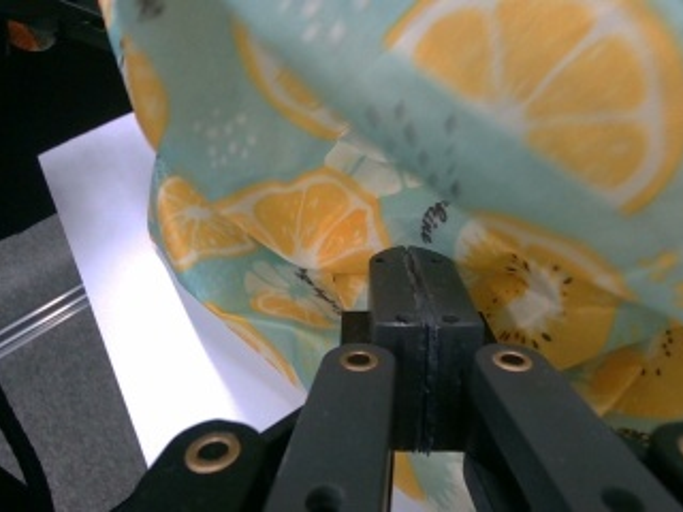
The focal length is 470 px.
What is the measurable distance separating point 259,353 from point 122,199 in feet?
0.468

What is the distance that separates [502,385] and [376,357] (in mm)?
19

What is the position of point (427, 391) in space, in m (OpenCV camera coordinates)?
(0.015, 0.024, 0.081)

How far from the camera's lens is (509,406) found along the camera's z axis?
6.0 cm

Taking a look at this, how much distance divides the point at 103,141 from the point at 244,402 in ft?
0.729

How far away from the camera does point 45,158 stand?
30.8cm

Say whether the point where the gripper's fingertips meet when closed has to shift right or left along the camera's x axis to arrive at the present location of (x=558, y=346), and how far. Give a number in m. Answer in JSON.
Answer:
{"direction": "right", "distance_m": 0.029}

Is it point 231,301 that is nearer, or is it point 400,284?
point 400,284

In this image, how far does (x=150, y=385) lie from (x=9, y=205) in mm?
1240

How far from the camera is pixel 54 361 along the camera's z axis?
3.577 feet

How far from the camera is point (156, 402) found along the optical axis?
17.6 cm

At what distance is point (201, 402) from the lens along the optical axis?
17.2cm

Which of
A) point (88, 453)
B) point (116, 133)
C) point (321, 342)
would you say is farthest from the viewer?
point (88, 453)

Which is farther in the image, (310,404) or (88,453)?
(88,453)

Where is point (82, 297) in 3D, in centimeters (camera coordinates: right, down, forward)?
(-64.1, 10.3, 118.0)

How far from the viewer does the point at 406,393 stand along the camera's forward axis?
0.081 metres

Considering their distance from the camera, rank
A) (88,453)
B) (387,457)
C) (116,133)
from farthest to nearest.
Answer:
(88,453) → (116,133) → (387,457)

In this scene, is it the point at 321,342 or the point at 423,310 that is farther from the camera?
the point at 321,342

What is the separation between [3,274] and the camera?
128.9 centimetres

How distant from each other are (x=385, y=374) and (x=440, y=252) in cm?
5.2

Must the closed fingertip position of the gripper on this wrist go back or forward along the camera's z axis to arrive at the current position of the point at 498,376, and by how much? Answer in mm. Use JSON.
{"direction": "back", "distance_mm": 46}

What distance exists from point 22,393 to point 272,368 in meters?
1.135

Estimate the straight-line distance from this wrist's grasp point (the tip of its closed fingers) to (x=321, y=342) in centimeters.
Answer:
5.2

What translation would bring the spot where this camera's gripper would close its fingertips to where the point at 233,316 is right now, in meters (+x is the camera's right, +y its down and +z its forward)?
(-0.053, 0.015, 0.057)

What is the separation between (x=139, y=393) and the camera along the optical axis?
0.588 feet

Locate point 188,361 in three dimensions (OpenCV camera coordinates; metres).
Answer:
(-0.059, 0.041, 0.184)

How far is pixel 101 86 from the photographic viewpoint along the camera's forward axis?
109.8 centimetres
